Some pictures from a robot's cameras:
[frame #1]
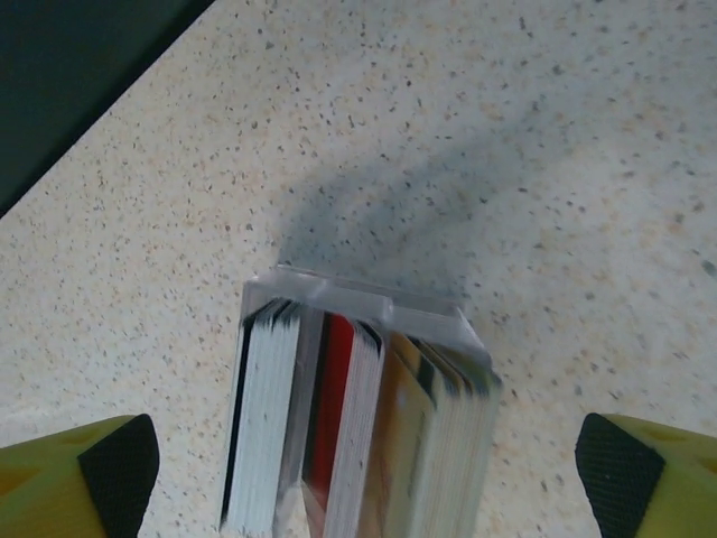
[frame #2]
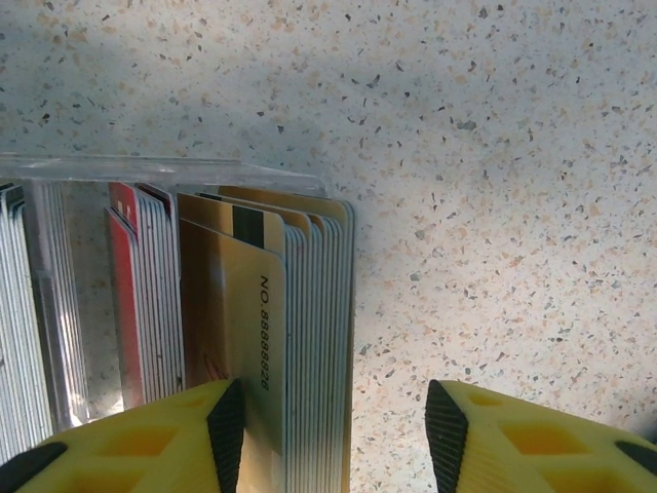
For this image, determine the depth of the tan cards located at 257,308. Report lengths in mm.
80
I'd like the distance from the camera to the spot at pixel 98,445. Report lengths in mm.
64
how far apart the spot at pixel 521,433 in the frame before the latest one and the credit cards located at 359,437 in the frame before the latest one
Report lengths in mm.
80
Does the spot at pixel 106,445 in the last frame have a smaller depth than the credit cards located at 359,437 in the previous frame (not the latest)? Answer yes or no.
yes
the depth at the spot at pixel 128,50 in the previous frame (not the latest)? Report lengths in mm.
243
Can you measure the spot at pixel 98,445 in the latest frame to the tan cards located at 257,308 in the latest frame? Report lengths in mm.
34
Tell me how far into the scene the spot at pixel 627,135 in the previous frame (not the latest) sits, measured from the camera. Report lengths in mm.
157
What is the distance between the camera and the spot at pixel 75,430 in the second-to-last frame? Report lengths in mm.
83
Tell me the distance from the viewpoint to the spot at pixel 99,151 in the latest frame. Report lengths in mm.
137
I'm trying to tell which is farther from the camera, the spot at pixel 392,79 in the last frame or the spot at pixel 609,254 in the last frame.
spot at pixel 609,254 in the last frame
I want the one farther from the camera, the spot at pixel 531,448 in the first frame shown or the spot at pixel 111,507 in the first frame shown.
spot at pixel 531,448 in the first frame shown
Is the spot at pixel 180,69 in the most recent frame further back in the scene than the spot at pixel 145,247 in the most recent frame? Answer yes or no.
yes
